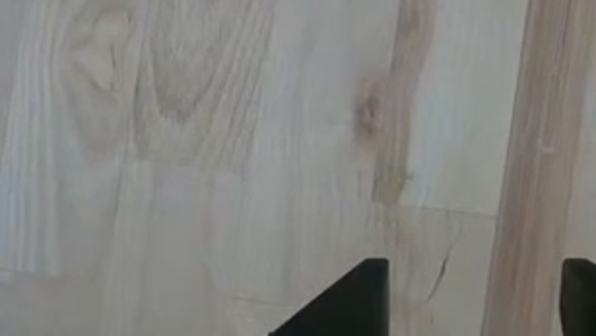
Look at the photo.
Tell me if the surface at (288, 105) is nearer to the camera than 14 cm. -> No
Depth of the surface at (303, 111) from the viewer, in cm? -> It's roughly 23.8 cm from the lens.
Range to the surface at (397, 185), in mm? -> 229 mm from the camera.
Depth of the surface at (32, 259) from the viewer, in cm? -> Around 25.6 cm.
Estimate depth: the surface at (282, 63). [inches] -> Roughly 9.4 in from the viewpoint.
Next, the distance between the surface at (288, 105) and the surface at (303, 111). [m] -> Best guess: 0.006 m.
